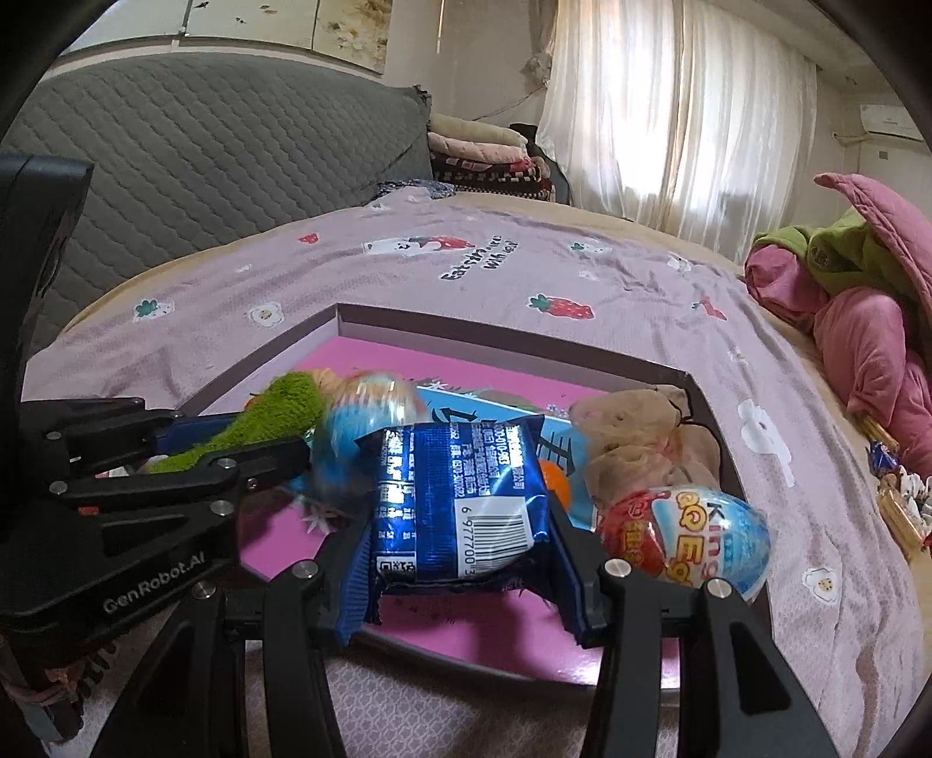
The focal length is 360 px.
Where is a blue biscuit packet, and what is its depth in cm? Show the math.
Position in the image: (461, 516)
Opposite edges: (372, 524), (548, 512)
Size in the image = √((548 − 372)² + (524 − 512)²) = 176 px
Real size ≈ 5.0 cm
Distance from the camera = focal length × real size ÷ size in the image = 360 × 5.0 ÷ 176 = 10.2 cm
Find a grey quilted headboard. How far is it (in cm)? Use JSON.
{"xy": [315, 154], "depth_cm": 81.9}
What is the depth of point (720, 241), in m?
1.968
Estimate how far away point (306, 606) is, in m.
0.065
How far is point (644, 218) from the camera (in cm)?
210.1
